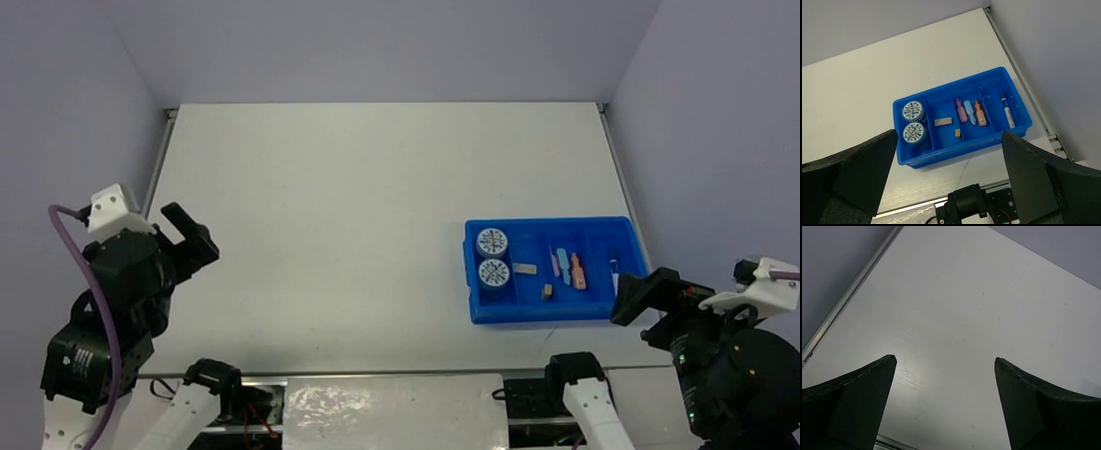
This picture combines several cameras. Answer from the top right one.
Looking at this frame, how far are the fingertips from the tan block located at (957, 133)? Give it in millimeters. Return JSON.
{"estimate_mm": 373}
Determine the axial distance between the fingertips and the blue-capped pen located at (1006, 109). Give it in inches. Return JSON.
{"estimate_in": 10.6}
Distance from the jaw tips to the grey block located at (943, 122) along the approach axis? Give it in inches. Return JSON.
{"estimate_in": 10.0}
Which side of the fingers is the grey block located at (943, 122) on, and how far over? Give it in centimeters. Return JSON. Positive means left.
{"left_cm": 3.4}
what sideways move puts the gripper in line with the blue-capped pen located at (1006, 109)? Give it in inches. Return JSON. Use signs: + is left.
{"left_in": -6.0}
